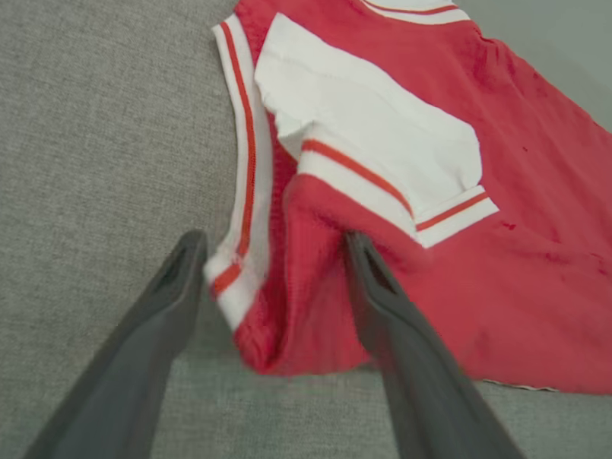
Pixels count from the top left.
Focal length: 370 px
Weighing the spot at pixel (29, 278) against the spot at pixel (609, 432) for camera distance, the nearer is the spot at pixel (29, 278).
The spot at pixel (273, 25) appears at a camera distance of 0.175 metres.
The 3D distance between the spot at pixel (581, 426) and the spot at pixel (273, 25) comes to 0.287 metres.
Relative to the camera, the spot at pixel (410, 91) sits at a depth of 0.221 metres.
